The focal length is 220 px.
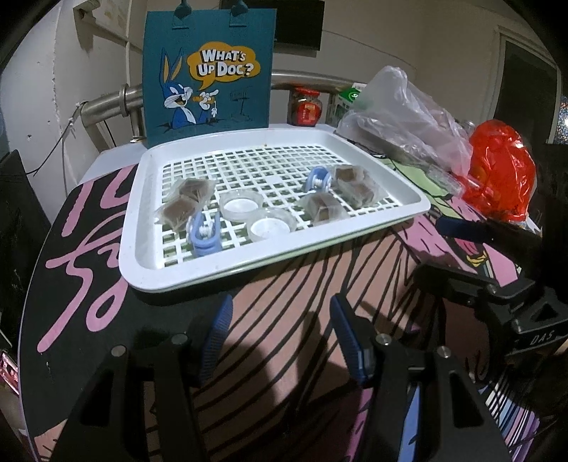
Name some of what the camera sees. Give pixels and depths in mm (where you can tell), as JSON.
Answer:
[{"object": "red bag", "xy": [501, 171]}, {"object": "teal cartoon tote bag", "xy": [209, 71], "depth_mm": 308}, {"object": "white slatted tray", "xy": [142, 256], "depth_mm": 136}]

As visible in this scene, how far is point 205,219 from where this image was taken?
19.0cm

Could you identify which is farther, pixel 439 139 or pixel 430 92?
pixel 430 92

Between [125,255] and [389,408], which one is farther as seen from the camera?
[125,255]

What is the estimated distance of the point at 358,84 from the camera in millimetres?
497

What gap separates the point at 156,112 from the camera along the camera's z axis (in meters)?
0.309

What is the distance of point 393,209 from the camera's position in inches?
7.34

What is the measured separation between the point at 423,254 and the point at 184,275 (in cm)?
22.6

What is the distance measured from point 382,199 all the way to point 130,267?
0.268m

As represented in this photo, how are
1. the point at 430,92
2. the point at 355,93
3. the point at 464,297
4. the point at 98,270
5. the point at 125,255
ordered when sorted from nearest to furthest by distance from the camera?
the point at 464,297 < the point at 125,255 < the point at 98,270 < the point at 355,93 < the point at 430,92

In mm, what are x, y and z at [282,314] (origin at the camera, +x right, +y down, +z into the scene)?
(1, 51, 145)

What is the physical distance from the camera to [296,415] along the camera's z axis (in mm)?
95

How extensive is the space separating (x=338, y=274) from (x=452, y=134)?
387mm

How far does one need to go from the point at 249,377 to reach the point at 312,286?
8.2cm

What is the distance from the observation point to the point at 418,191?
0.757ft

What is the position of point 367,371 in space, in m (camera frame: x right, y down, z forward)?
(0.031, 0.048, 0.065)

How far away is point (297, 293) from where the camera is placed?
159 mm

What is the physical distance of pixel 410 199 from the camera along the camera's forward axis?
0.236m
